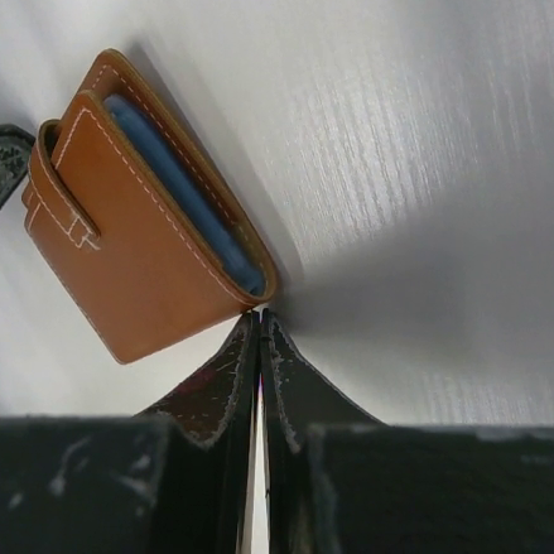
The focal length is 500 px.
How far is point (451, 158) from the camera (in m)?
0.09
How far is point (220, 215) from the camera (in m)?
0.13
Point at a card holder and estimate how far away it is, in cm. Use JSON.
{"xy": [149, 282], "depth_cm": 14.9}
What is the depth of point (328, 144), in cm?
10.9
